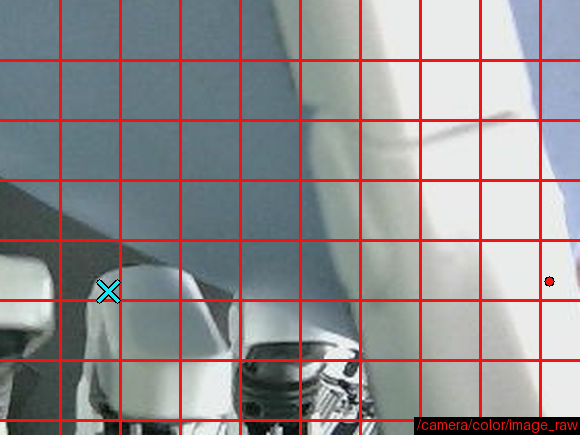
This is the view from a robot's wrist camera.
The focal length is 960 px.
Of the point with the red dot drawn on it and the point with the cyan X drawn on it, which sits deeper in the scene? the point with the cyan X drawn on it
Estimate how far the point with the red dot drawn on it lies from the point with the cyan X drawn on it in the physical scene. 11.1 cm
